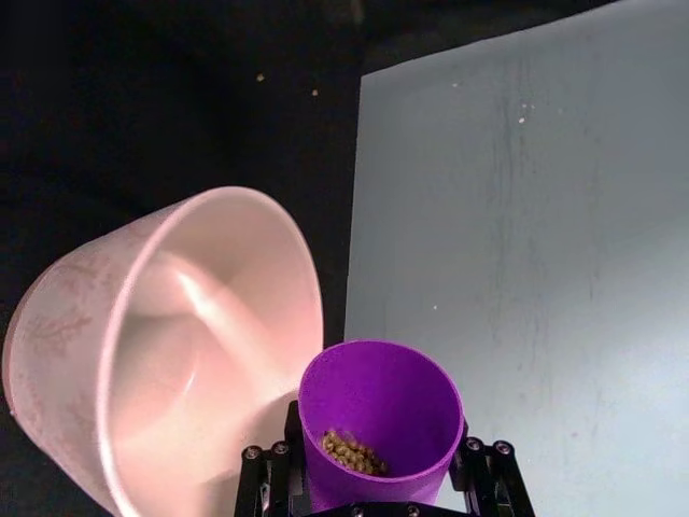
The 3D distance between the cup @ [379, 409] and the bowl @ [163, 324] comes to 116 mm.
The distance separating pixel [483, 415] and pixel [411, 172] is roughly 430 mm.
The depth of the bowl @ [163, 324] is 211 mm.
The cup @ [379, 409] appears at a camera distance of 166 mm.
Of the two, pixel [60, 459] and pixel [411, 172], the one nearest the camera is pixel [60, 459].
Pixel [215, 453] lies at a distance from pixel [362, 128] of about 735 mm.
